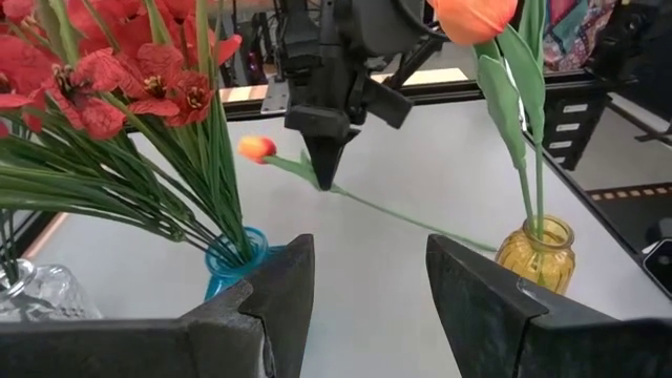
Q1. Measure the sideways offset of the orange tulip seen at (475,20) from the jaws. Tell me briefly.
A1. It comes to 46 mm right.

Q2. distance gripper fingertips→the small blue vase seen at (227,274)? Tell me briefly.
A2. Around 159 mm, I'd say.

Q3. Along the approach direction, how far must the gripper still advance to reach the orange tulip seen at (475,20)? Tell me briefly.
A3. Around 60 mm forward.

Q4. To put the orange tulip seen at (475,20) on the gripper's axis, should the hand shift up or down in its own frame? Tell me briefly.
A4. It's up.

